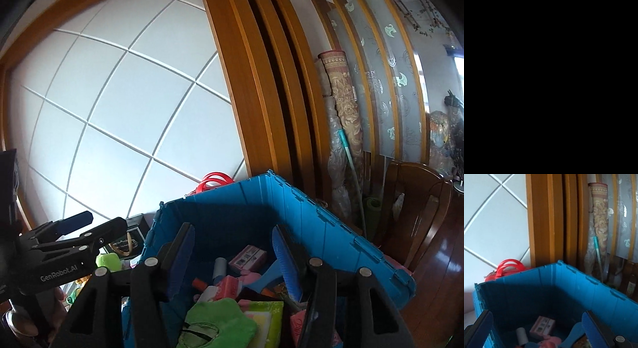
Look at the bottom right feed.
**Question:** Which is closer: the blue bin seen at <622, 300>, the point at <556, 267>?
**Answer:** The blue bin seen at <622, 300>

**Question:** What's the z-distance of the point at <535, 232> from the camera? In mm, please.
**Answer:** 773 millimeters

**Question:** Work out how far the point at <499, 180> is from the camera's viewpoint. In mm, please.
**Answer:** 639 millimeters

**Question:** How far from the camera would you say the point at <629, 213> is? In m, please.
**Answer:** 1.133 meters

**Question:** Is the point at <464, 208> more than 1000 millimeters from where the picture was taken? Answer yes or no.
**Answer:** No

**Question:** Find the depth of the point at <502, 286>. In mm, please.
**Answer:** 510 millimeters

